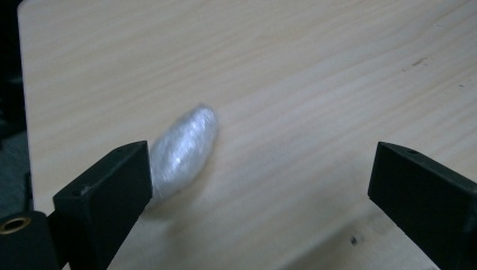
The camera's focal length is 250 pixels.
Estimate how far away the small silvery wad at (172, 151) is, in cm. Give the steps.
Physical size ≈ 2.6 cm
Edge pixels: (158, 138), (195, 174)
Size in pixels = √((195 - 158)² + (174 - 138)²) = 52 px
Depth = focal length × physical size / size in pixels = 250 × 2.6 / 52 = 12.5 cm
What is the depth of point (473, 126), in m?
0.126
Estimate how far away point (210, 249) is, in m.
0.103
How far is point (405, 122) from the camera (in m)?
0.130
